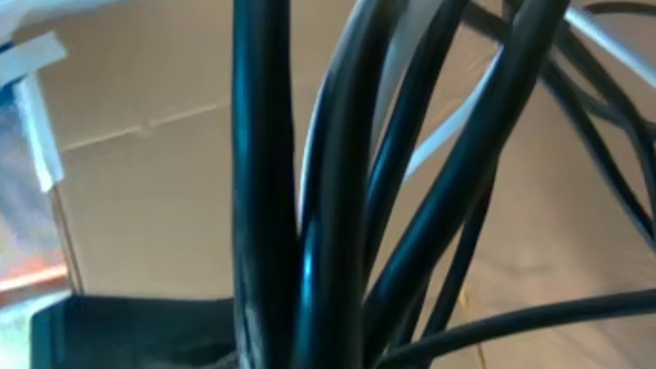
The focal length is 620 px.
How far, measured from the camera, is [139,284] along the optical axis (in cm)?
97.6

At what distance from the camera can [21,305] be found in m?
0.98

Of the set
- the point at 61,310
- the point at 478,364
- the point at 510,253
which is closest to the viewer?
the point at 61,310

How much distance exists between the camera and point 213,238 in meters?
0.98

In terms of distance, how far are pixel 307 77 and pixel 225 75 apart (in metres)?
0.13

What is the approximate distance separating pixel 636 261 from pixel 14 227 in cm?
92.7

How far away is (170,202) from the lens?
3.223 ft

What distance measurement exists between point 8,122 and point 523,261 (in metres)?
0.83

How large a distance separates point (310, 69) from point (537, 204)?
1.768ft

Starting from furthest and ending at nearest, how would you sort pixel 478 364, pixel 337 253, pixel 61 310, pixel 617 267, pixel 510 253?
pixel 478 364, pixel 510 253, pixel 617 267, pixel 61 310, pixel 337 253

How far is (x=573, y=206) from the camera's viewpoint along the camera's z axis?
462 mm

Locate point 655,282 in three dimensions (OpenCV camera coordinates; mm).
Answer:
(193, 58, 369)

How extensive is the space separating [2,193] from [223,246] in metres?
0.38

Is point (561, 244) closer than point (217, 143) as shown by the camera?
Yes

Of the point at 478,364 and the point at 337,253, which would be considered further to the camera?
the point at 478,364

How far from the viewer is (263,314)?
2.80 inches

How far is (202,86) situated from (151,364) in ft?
2.76

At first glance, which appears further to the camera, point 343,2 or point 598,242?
point 343,2

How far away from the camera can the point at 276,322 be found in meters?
0.07

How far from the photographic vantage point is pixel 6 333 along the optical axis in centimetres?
98.2

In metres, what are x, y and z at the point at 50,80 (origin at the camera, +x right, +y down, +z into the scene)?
(-0.457, -0.170, 0.995)

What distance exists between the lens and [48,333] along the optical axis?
0.17 metres

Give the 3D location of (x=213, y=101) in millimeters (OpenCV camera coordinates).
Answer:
(-184, -133, 989)
